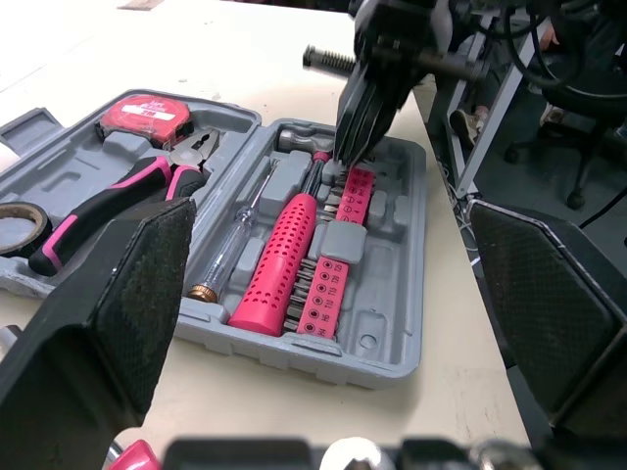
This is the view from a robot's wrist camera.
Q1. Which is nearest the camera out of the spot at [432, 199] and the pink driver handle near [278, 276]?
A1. the pink driver handle near [278, 276]

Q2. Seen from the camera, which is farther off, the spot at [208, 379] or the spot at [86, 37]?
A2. the spot at [86, 37]

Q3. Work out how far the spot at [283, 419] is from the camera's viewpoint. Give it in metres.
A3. 0.164 m

